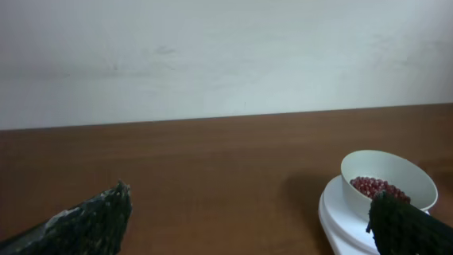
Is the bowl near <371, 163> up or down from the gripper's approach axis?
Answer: down
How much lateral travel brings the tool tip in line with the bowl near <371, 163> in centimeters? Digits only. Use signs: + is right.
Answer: 18.4
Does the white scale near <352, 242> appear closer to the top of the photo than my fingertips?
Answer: no
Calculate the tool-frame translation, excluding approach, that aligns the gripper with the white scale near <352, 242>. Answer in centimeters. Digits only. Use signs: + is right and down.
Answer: [12.3, 21.6]
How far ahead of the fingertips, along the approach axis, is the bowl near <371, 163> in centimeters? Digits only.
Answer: 25.7
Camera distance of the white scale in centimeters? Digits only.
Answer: 32.2
